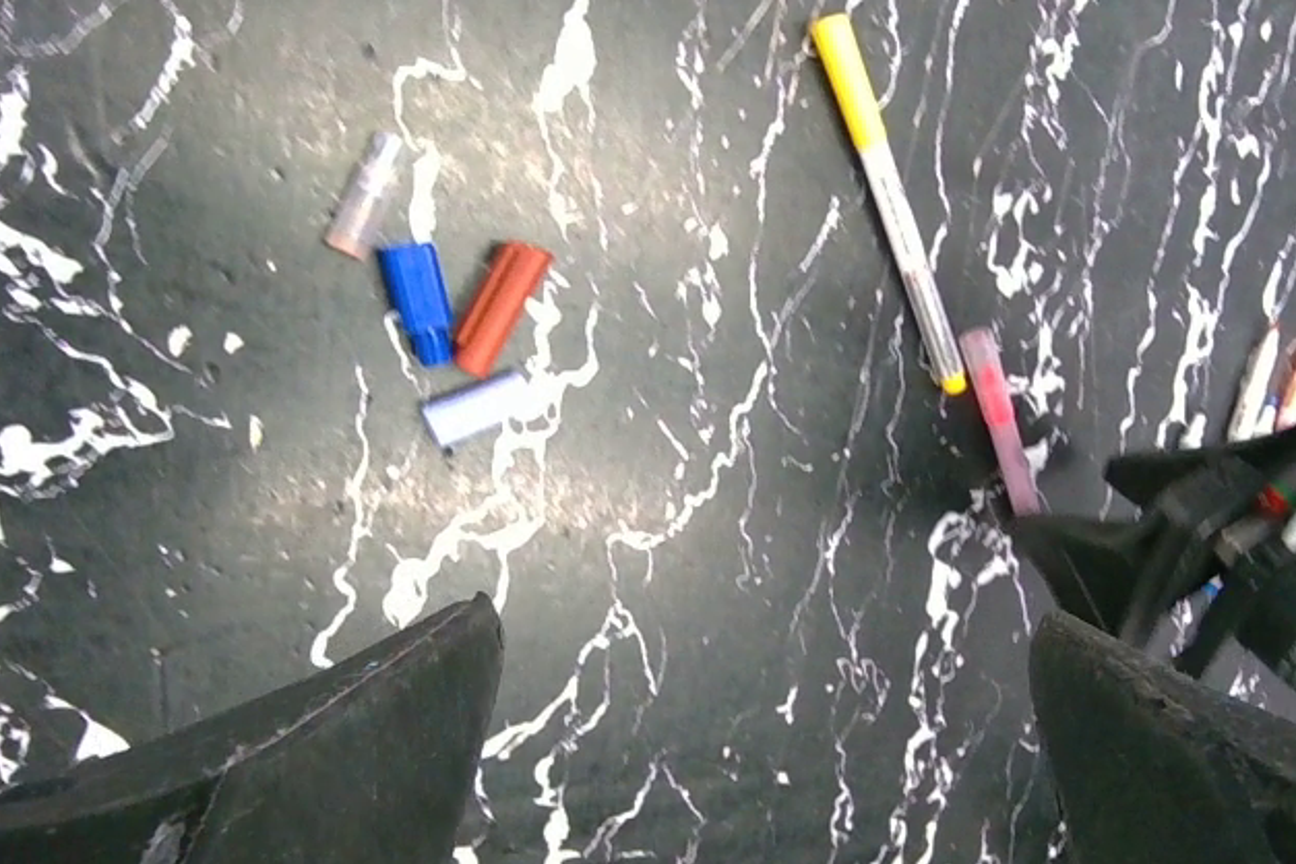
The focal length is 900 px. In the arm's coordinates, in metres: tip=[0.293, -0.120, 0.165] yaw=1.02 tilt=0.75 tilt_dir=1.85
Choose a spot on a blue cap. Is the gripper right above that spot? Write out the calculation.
Blue cap: pixel (406, 259)
Spot straight below the gripper: (502, 423)
Error right in the image: about -0.024 m
Error up in the image: about 0.050 m
Image right, in the arm's axes = (cos(yaw), sin(yaw)) = (cos(1.02), sin(1.02)) = (0.523, 0.852)
Image up, in the arm's axes = (-sin(yaw), cos(yaw)) = (-0.852, 0.523)
Move = error right * image right + error up * image up = -0.024 * (0.523, 0.852) + 0.050 * (-0.852, 0.523) = (-0.055, 0.006) m
New position = tip + move = (0.293, -0.120) + (-0.055, 0.006) = (0.238, -0.114) m
Distance to move = sqrt((-0.055)^2 + 0.006^2) = 0.055 m
Lined up (within 0.02 m)? 0.055 >= 0.02, so no
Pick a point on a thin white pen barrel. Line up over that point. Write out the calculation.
Thin white pen barrel: pixel (875, 160)
Spot straight below the gripper: (502, 423)
Error right in the image: about 0.130 m
Error up in the image: about 0.075 m
Image right, in the arm's axes = (cos(yaw), sin(yaw)) = (cos(1.02), sin(1.02)) = (0.523, 0.852)
Image up, in the arm's axes = (-sin(yaw), cos(yaw)) = (-0.852, 0.523)
Move = error right * image right + error up * image up = 0.130 * (0.523, 0.852) + 0.075 * (-0.852, 0.523) = (0.004, 0.150) m
New position = tip + move = (0.293, -0.120) + (0.004, 0.150) = (0.297, 0.030) m
Distance to move = sqrt(0.004^2 + 0.150^2) = 0.150 m
Already lined up (within 0.02 m)? 0.150 >= 0.02, so no
